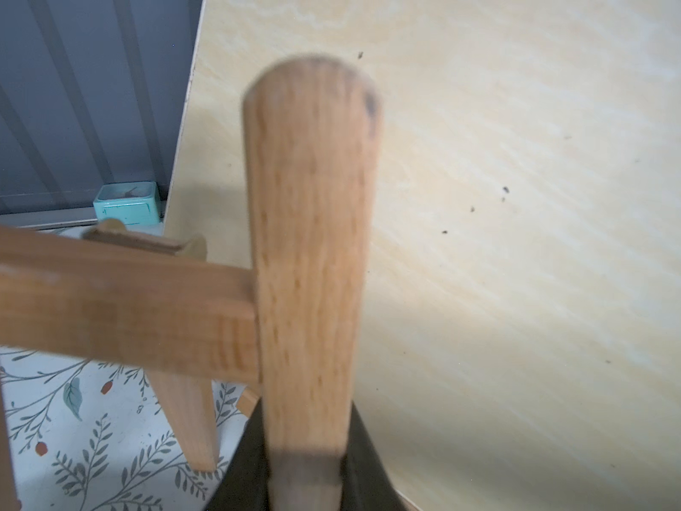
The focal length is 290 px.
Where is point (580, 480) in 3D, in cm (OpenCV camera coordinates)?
(12.1, 10.7, 16.4)

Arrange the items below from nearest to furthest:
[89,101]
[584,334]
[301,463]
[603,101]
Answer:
[301,463] < [603,101] < [584,334] < [89,101]

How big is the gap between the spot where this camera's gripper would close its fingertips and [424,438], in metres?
0.12

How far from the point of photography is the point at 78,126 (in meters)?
0.24

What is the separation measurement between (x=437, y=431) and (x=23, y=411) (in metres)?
0.30

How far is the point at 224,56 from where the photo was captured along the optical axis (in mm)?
147

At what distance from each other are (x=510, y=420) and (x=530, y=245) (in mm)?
90

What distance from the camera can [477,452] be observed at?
17.6 cm

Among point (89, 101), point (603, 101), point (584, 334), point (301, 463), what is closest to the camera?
point (301, 463)

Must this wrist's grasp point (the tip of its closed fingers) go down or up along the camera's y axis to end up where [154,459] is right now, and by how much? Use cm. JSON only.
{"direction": "down", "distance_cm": 9.7}

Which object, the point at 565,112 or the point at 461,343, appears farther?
the point at 461,343

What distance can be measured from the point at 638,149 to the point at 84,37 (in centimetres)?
34.5

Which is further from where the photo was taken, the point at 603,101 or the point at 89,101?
the point at 89,101

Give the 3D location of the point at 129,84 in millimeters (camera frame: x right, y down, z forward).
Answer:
(-191, -144, 236)

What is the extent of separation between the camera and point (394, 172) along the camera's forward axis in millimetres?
145

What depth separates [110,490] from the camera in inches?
7.46

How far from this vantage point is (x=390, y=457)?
197 millimetres

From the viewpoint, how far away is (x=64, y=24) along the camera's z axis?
0.19 m

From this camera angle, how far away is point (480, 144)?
0.13 m

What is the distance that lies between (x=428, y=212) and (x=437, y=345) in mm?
69

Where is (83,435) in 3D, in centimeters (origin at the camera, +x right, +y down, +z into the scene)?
(-19.7, 12.9, 19.9)

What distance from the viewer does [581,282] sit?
137 millimetres

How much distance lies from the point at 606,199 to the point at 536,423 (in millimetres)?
107

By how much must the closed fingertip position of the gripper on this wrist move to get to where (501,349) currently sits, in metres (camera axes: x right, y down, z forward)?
(0.090, -0.005, 0.060)

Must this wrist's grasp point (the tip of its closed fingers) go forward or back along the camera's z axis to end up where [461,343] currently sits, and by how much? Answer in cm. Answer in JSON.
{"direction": "forward", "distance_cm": 6.5}

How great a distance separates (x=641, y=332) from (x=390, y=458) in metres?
0.15

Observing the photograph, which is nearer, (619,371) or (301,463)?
(301,463)
